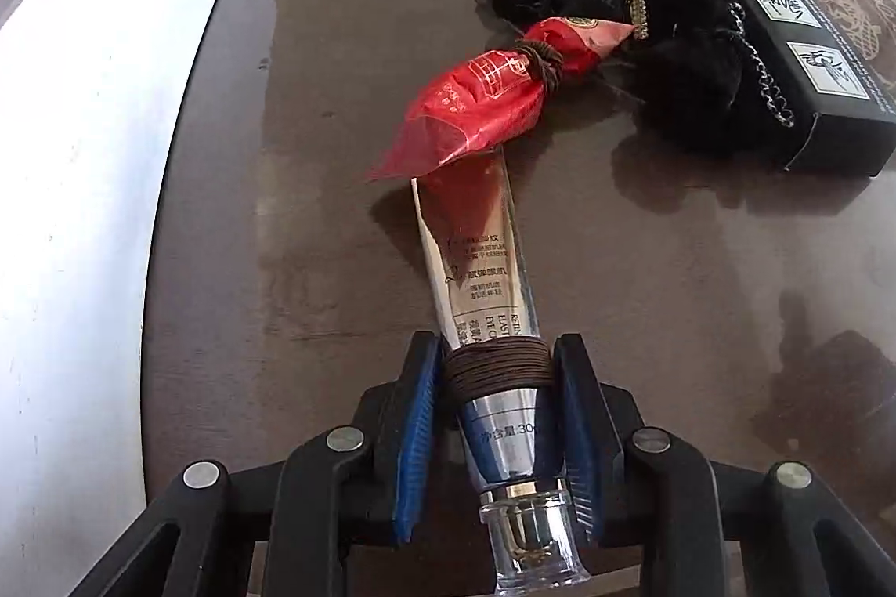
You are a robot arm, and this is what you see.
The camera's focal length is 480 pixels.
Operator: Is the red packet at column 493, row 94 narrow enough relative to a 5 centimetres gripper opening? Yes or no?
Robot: yes
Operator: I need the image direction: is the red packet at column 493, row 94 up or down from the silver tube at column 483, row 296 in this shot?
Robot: up
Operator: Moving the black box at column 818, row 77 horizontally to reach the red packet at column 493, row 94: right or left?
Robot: left
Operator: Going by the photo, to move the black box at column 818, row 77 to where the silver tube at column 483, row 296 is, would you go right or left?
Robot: left
